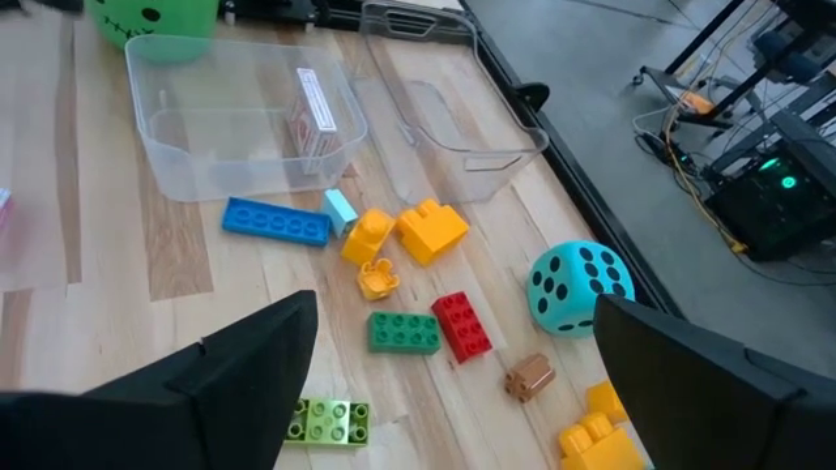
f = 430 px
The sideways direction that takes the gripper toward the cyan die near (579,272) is right.
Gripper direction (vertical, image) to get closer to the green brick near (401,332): down.
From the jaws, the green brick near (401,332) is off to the left as seen in the photo.
